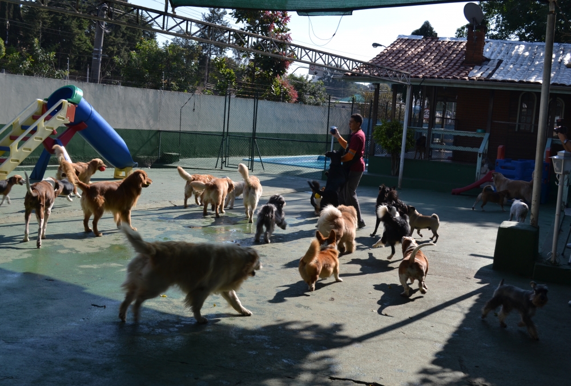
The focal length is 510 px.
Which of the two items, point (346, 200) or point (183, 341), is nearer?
point (183, 341)

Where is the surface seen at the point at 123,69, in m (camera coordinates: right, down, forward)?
(-10.50, -7.99, 33.22)

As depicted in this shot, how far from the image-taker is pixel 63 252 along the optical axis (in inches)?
289

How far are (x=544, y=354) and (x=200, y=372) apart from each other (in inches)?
128

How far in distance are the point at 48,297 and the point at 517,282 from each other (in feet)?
20.0

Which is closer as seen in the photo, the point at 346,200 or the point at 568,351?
the point at 568,351

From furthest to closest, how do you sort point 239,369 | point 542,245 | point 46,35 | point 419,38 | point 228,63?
point 228,63
point 46,35
point 419,38
point 542,245
point 239,369

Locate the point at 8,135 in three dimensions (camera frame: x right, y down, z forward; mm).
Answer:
(-6480, -1341, 12008)

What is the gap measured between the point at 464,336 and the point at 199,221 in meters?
6.09

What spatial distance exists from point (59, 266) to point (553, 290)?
260 inches

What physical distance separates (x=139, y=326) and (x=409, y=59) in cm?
1843

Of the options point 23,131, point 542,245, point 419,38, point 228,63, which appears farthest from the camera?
point 228,63

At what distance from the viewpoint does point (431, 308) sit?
6078 millimetres

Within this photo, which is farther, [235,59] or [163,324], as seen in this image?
[235,59]

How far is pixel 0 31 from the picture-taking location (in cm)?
3638

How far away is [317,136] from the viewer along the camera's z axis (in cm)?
3020

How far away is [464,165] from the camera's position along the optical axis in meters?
17.8

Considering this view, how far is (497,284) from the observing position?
722 cm

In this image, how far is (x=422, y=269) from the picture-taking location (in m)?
6.40

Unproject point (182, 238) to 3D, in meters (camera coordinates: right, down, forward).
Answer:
(-1.74, 0.76, 8.65)

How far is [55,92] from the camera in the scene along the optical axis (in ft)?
43.5

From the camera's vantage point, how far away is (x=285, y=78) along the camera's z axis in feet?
115

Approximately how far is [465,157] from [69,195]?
1529 centimetres
